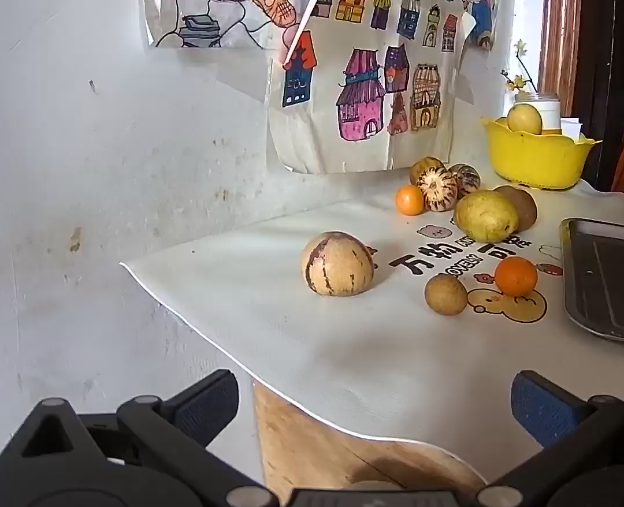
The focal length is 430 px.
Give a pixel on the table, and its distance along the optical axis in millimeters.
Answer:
[347,349], 244 millimeters

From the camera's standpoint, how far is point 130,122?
12.49 inches

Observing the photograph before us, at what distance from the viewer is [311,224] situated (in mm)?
434

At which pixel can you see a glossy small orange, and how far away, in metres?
[515, 275], 0.296 metres

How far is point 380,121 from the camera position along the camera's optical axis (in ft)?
1.684

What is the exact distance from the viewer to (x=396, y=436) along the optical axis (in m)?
0.179

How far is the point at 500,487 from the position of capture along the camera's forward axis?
0.189ft

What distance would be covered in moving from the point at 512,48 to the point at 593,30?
0.746 ft

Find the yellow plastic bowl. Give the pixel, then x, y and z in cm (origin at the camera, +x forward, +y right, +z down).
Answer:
(538, 151), at (58.6, 34.6, -16.3)

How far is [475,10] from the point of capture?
0.603 metres

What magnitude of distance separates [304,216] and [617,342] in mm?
325

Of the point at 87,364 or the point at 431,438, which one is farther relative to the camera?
the point at 87,364

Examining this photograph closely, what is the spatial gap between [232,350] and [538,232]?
14.91 inches

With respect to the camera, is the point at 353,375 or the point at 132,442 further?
the point at 353,375

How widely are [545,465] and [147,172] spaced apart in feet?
1.151

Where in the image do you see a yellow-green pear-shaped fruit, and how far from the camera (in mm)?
[485,216], 380 mm

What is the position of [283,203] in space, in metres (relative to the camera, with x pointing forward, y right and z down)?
(0.461, -0.031, -0.054)

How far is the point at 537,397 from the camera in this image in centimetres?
10.6

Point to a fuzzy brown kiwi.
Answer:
(522, 207)

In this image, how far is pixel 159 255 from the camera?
0.351 metres

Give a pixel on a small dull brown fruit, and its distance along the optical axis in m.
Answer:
[446, 294], 0.270 m

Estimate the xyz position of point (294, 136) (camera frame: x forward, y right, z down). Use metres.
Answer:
(0.428, -0.019, -0.119)

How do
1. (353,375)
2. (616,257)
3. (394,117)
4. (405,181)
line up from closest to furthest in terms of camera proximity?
(353,375), (616,257), (394,117), (405,181)
